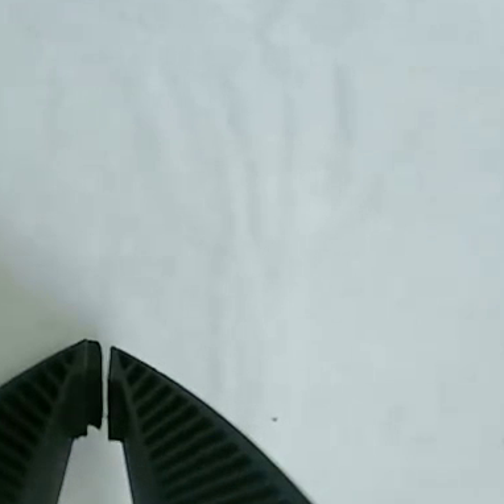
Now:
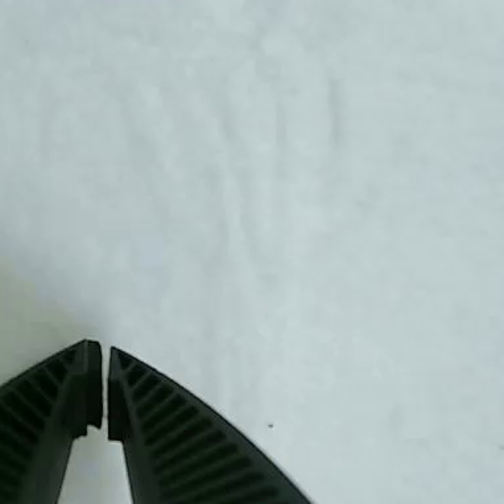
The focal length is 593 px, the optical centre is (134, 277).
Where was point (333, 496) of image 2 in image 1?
[333, 495]
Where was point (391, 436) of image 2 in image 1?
[395, 431]
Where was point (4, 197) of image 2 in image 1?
[7, 189]
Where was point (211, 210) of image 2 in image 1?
[216, 203]
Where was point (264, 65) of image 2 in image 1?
[270, 57]
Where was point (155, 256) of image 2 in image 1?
[158, 250]
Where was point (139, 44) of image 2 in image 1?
[143, 35]
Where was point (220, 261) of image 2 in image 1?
[225, 255]
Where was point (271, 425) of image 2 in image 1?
[274, 420]
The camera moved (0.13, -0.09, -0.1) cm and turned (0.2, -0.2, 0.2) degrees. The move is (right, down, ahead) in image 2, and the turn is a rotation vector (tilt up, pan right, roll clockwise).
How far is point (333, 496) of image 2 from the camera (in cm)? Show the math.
Same point in image 1: (333, 495)
Lens distortion: small
Corrected for the turn = (333, 495) rotated by (-0.2, 0.2, -0.2) degrees = (336, 497)
Disparity in x = 336 - 333 = 3 px, too small to triangulate
Estimated depth ~ 13.5 cm
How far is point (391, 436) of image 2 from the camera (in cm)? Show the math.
Same point in image 1: (395, 431)
Lens distortion: small
Corrected for the turn = (395, 431) rotated by (-0.2, 0.2, -0.2) degrees = (398, 433)
Disparity in x = 398 - 391 = 7 px, too small to triangulate
Estimated depth ~ 13.5 cm
